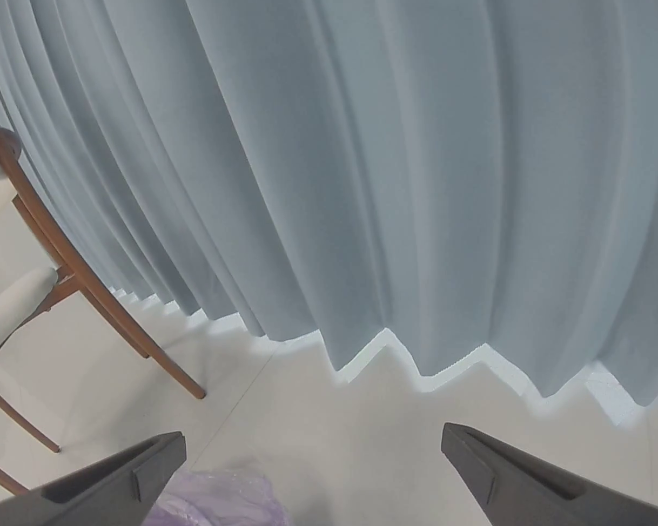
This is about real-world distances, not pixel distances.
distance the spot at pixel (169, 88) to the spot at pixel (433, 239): 17.8 inches
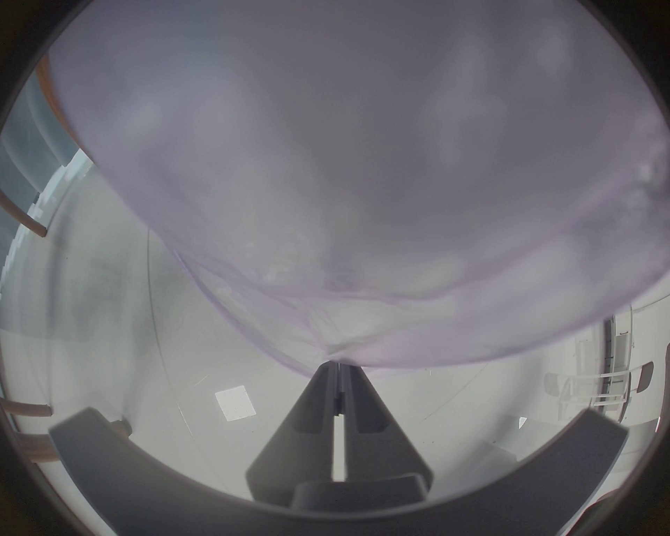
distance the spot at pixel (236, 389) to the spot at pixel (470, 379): 12.3 inches
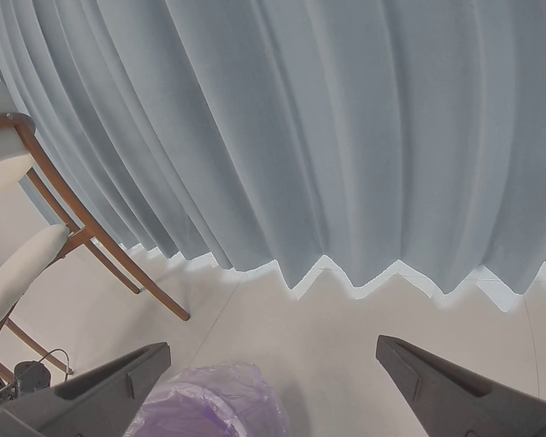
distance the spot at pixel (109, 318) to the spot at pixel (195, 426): 28.9 inches
